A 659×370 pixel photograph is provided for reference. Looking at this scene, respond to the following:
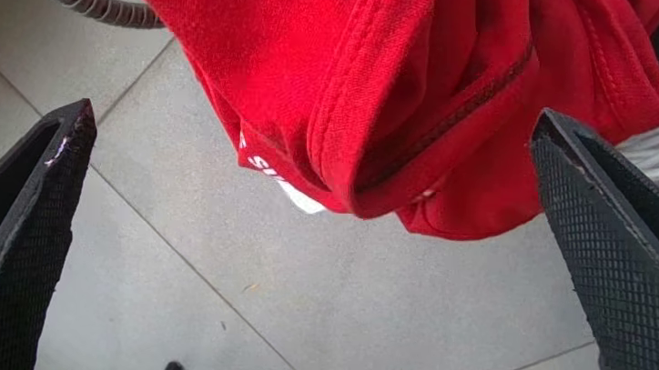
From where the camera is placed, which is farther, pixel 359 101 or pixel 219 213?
pixel 219 213

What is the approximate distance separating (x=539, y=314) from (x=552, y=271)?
6.8cm

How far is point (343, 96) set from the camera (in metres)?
0.138

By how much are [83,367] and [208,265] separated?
1.366 ft

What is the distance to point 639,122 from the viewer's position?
20.9cm

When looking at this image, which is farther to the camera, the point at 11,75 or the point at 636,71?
the point at 11,75

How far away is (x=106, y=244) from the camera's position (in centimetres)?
86.8

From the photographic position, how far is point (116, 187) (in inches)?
31.73

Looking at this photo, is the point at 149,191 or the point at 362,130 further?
the point at 149,191

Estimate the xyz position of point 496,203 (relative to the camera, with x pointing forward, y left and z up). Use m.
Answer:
(0.245, -0.065, -0.007)

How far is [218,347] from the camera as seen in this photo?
938 millimetres

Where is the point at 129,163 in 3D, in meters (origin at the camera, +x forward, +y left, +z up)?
(0.778, 0.272, 0.030)

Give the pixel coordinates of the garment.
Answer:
(389, 13)

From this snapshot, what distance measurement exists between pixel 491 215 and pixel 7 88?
730 mm

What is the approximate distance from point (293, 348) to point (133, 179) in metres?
0.345

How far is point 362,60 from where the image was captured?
0.445 ft

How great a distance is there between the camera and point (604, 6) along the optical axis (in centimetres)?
19.5

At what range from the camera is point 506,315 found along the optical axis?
770 mm
